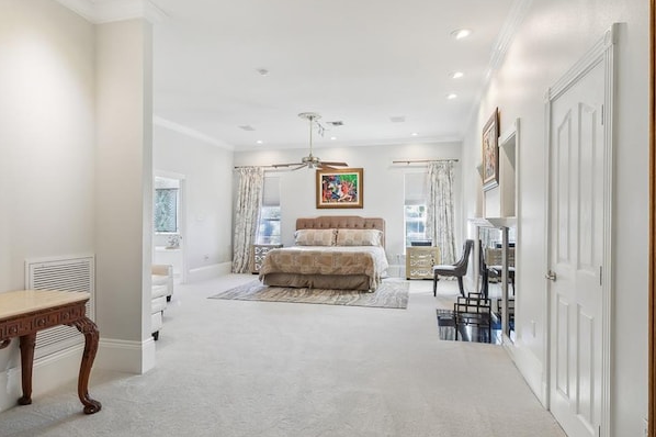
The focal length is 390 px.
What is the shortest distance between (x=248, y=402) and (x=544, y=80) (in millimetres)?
2911

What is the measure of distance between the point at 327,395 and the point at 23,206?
2465 millimetres

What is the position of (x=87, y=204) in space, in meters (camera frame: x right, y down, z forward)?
(-1.96, -0.11, 3.13)

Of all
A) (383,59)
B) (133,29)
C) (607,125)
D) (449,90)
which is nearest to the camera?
(607,125)

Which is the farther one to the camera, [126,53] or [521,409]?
[126,53]

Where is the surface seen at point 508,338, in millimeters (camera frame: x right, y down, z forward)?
(1695, 1129, 3679)

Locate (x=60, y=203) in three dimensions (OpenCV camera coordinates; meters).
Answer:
(-2.03, -0.11, 2.91)

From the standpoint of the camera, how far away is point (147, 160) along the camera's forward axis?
3.14 metres

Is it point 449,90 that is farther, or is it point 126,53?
point 449,90

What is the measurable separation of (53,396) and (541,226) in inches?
139

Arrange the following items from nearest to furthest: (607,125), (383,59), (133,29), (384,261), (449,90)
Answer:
(607,125) → (133,29) → (383,59) → (449,90) → (384,261)

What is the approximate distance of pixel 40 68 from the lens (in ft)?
8.94

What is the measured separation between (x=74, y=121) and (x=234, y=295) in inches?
147

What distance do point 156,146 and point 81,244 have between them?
381cm

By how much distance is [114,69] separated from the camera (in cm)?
313

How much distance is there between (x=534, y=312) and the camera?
2.86 m

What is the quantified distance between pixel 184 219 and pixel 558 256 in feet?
21.2

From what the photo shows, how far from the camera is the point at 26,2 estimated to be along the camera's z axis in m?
2.64

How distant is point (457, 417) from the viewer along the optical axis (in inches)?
94.4

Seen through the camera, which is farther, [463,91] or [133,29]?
[463,91]

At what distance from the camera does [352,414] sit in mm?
2429

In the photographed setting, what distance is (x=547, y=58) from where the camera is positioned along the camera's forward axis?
254 cm

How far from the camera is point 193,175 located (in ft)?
25.0
